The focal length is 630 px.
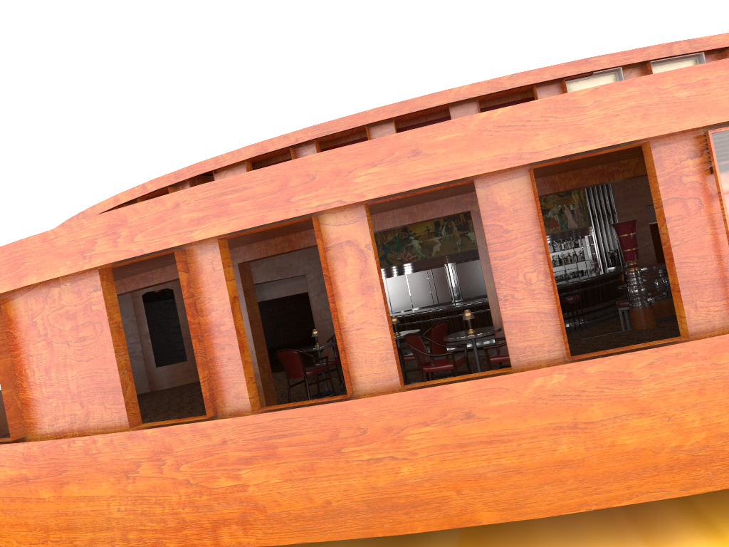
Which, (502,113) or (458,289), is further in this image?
(458,289)

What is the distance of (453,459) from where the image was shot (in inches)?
184

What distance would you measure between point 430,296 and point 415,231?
5.83 feet

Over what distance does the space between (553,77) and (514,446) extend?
4525 mm

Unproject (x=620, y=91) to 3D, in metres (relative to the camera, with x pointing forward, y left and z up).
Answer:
(4.46, -1.81, 1.35)

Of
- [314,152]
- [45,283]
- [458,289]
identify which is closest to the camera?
[45,283]

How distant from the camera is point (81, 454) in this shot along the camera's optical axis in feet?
18.9

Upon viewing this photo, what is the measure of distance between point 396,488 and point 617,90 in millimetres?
3319

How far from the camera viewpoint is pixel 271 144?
26.0 feet

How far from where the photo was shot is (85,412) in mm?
6013

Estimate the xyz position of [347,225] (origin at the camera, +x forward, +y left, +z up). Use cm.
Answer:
(501, 13, 45)

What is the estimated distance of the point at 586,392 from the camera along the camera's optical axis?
4.52 m

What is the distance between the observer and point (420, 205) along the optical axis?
7.34 metres

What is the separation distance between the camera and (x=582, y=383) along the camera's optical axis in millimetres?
4519

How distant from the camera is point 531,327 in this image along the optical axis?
477cm

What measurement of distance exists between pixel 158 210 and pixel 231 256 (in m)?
2.94

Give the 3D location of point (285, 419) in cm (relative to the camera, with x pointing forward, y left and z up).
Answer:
(499, 63, -108)

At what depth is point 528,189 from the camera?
4746mm

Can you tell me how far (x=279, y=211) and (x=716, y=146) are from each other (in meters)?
3.25

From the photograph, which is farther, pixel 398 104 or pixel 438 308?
pixel 438 308

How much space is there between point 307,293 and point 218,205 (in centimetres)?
2510

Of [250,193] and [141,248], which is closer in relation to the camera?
[250,193]

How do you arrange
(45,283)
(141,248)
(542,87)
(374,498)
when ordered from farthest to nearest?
(542,87) → (45,283) → (141,248) → (374,498)
